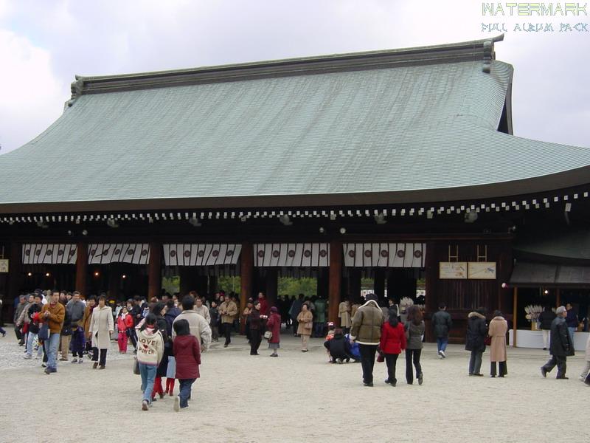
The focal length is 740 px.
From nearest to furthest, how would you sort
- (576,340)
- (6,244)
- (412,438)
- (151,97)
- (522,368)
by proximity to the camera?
(412,438) → (522,368) → (576,340) → (6,244) → (151,97)

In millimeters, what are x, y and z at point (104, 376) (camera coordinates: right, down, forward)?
(-3532, 2876, 13758)

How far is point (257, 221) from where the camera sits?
22906mm

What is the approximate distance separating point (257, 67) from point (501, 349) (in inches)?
765

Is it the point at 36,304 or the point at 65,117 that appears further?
the point at 65,117

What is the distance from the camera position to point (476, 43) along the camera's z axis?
27.2 meters

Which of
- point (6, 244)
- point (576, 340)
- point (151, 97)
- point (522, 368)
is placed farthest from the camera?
point (151, 97)

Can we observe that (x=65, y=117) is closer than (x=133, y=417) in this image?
No

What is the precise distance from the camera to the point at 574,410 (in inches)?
405

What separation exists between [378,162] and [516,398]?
38.6ft

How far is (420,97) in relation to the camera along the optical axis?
26.1m

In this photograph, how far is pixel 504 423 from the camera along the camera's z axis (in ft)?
30.2

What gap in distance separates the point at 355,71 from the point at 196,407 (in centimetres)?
2075

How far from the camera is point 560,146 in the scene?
21172 mm

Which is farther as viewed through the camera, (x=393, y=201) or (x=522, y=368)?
(x=393, y=201)

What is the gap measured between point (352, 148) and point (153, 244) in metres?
7.14

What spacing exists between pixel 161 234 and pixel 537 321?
39.0 feet

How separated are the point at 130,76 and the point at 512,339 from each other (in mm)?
20720

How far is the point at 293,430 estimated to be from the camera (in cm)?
877

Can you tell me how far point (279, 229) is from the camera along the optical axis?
22672 mm

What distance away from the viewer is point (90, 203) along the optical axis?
74.4 feet

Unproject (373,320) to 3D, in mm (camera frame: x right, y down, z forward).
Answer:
(1325, 1660, 12523)

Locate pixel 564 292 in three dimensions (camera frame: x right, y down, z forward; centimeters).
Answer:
(758, 200, 2089)
